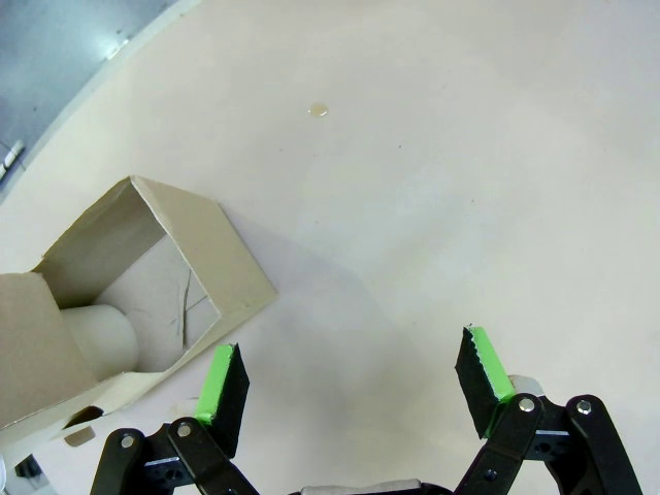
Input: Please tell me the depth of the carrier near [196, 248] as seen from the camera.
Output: 17.5 centimeters
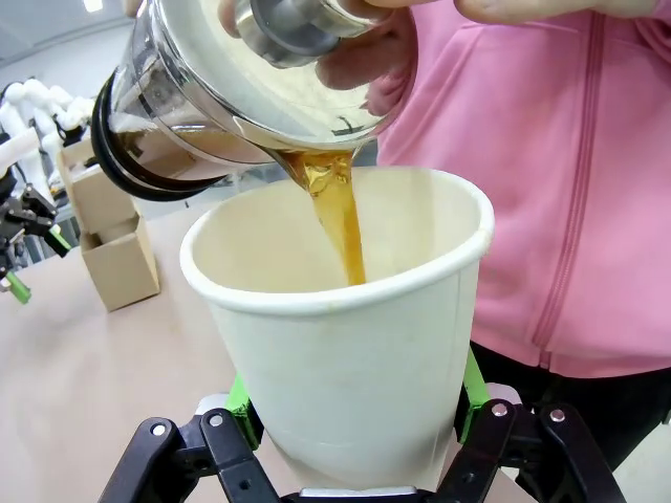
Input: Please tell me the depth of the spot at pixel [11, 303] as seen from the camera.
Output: 51.1 centimeters
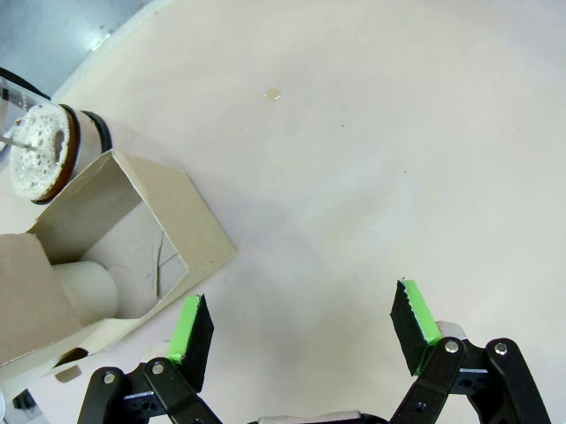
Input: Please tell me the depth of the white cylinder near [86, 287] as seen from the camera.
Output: 21.7 centimeters
